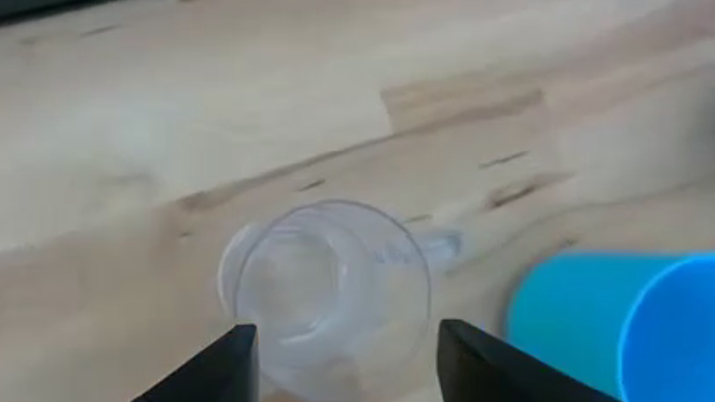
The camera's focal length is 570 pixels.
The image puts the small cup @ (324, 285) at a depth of 28.3 centimeters.
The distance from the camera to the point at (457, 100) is 31.5 centimeters.
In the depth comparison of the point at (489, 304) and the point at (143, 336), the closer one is the point at (143, 336).
